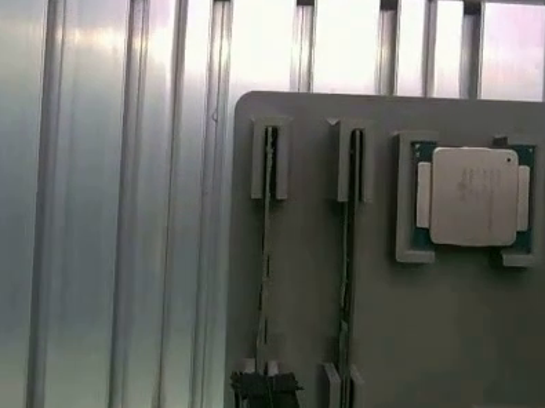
Can you tell whether the square silver processor chip is broader than 70 millimeters? -> No.
What is the distance between the camera and the square silver processor chip? Give it in mm. -> 235
